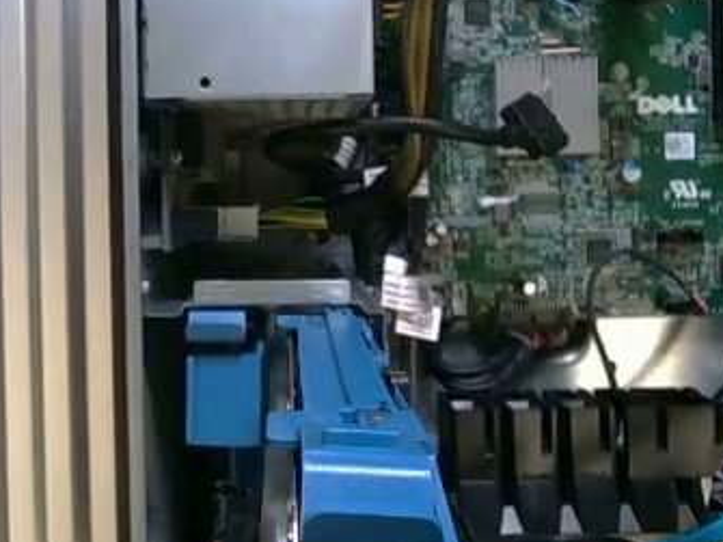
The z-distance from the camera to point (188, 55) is 22.5 centimetres.
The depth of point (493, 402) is 32.8 centimetres.
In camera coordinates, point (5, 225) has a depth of 39.0 centimetres.
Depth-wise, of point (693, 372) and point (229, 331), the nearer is point (229, 331).
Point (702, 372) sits 41.6 centimetres from the camera.
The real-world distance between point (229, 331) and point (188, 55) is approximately 7.7 centimetres.
